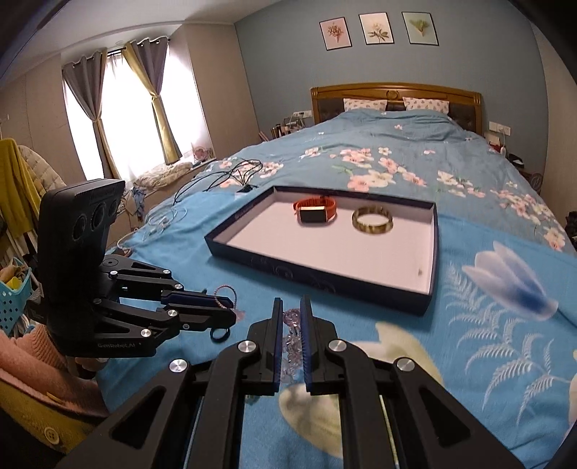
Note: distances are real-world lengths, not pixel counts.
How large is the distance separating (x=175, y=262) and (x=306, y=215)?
0.223m

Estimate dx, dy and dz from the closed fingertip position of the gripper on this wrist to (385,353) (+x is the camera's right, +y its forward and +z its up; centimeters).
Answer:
(8.0, 3.1, -5.0)

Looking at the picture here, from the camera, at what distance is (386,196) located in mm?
314

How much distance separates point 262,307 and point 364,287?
10.6 cm

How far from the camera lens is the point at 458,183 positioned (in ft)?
1.928

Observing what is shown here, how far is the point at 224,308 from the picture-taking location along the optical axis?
159mm

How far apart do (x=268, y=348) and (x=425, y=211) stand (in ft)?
1.015

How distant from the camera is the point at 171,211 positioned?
0.510 meters

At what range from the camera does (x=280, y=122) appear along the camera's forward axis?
8.321 feet

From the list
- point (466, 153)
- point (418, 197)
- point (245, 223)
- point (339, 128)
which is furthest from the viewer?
point (339, 128)

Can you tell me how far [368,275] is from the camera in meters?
0.235

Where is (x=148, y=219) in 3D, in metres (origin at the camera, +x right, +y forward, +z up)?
(-0.726, 0.963, 0.158)

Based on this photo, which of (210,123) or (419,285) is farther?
(210,123)

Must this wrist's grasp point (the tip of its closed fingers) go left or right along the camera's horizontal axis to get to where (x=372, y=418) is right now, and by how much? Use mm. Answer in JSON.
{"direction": "right", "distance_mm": 22}

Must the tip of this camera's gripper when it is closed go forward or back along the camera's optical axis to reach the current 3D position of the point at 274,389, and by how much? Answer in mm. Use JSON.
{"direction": "back", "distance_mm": 61}

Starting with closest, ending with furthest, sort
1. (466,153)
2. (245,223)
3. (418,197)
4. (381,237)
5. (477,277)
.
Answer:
(477,277), (381,237), (245,223), (418,197), (466,153)

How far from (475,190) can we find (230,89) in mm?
2814

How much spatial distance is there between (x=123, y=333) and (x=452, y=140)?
1.707 meters

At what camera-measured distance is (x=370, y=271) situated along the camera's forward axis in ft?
0.782

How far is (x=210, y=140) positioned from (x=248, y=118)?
0.690 metres

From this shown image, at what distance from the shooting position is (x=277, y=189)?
42.1cm

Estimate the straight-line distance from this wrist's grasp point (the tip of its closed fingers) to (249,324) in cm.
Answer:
10.2

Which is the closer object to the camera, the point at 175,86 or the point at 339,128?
the point at 339,128

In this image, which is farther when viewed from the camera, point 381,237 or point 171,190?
point 171,190

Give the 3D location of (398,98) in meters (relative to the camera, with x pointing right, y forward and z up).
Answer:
(1.022, 1.532, 1.419)

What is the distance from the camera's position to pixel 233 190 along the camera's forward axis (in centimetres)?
83.8

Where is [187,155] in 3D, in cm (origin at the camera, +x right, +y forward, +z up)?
(-128.3, 240.0, 118.8)
